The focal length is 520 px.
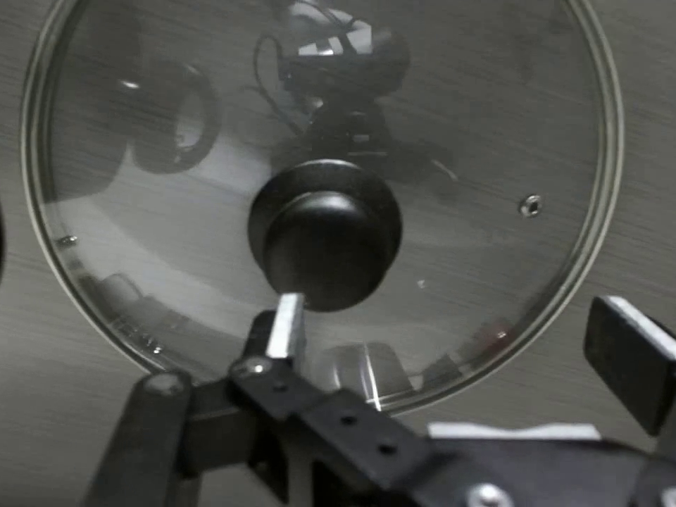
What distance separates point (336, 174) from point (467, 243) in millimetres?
78

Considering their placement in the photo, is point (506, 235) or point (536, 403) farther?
point (536, 403)

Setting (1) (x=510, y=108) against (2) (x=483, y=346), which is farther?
(2) (x=483, y=346)

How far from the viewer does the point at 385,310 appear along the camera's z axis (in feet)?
0.848

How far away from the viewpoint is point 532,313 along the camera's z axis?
25.9cm

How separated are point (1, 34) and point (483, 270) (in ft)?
0.731

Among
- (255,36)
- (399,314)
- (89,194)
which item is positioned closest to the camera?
(255,36)

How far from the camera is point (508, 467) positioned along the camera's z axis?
0.284ft

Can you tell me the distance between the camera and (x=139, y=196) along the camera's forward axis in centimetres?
22.9

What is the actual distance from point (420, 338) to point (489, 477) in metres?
0.193

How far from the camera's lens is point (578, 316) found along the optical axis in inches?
10.29

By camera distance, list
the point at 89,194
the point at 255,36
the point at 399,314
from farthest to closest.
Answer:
the point at 399,314 > the point at 89,194 > the point at 255,36

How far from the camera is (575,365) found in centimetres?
27.7

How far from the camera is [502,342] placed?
0.267 metres

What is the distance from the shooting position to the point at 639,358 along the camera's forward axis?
13.2cm

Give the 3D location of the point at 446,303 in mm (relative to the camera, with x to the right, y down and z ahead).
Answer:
(54, 25, 257)

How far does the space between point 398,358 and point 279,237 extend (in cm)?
11.4

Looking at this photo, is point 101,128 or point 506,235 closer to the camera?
point 101,128

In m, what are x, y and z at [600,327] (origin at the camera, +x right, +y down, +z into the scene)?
(0.078, 0.022, 0.152)

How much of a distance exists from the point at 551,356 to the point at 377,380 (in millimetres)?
94

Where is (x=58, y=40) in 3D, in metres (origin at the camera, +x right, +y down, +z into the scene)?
(-0.104, -0.079, 0.195)

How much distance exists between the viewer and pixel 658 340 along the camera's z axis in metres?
0.128

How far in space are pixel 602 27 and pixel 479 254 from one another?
0.345 ft
